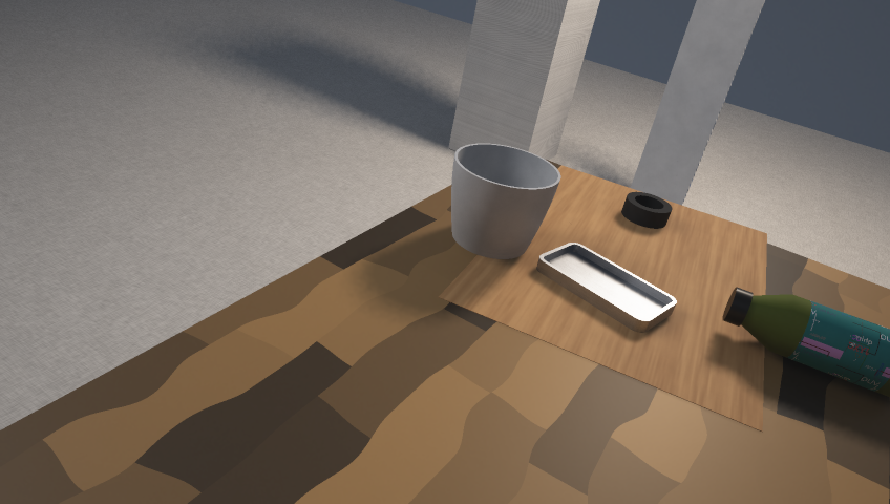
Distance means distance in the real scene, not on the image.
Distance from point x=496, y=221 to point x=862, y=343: 0.293 m
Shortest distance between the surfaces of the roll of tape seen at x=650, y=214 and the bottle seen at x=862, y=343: 0.161 m
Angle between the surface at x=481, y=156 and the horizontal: 85°
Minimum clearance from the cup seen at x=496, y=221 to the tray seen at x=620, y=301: 0.016 m
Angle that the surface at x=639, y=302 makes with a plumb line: 90°
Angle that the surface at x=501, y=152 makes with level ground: 87°
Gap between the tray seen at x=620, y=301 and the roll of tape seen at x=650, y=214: 0.121 m
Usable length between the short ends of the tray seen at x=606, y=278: 0.105 m
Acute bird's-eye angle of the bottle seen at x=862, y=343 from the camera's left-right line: 25°
